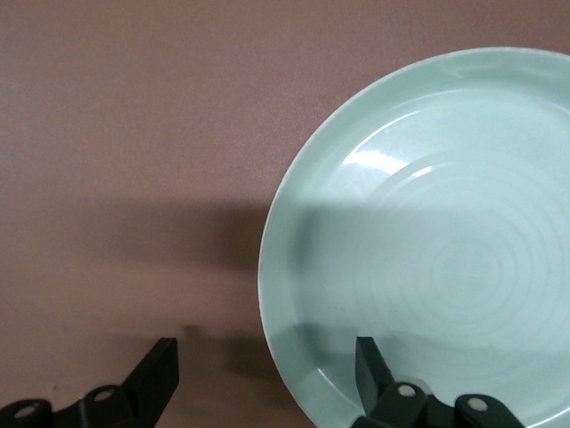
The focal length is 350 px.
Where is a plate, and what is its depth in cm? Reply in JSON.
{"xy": [416, 235], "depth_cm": 15.4}
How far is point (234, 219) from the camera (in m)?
0.159
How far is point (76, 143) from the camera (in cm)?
16.0
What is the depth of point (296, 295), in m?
0.160
